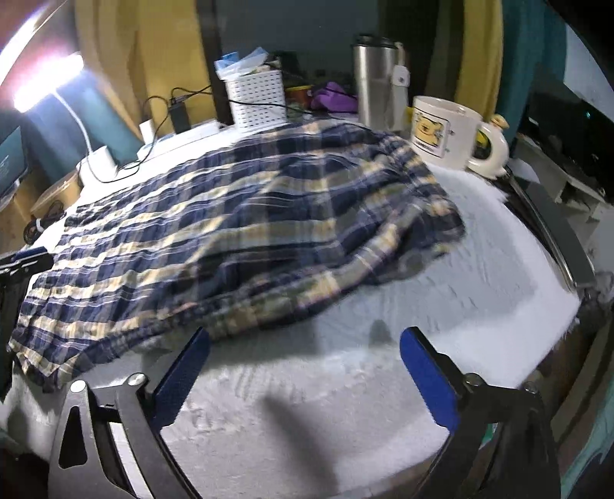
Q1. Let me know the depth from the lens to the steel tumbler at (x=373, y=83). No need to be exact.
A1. Roughly 25 cm

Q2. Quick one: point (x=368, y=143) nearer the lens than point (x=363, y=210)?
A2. No

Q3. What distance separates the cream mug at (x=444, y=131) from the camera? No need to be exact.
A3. Roughly 22 cm

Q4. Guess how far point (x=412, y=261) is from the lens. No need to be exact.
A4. Roughly 13 cm

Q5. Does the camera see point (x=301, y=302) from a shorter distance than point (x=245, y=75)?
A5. Yes

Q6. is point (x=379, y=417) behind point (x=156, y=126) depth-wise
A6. No

